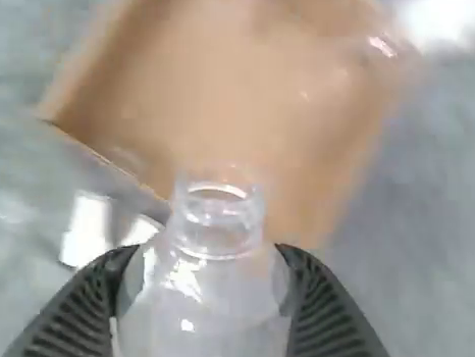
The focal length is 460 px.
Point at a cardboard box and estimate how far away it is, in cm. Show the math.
Pixel: (209, 66)
Edge pixels: (121, 0), (364, 167)
Size in the image = √((364 - 121)² + (167 - 0)²) = 295 px
True size ≈ 19.2 cm
Depth = focal length × true size / size in the image = 460 × 19.2 / 295 = 29.9 cm
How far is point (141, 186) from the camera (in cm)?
29.9
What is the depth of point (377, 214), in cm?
32.1
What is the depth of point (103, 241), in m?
0.293
